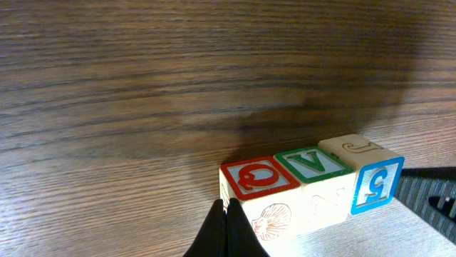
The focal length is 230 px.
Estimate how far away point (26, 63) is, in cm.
7.9
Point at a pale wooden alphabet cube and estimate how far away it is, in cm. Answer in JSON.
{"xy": [377, 163], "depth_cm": 11.2}
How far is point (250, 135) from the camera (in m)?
0.12
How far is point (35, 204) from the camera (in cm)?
9.6
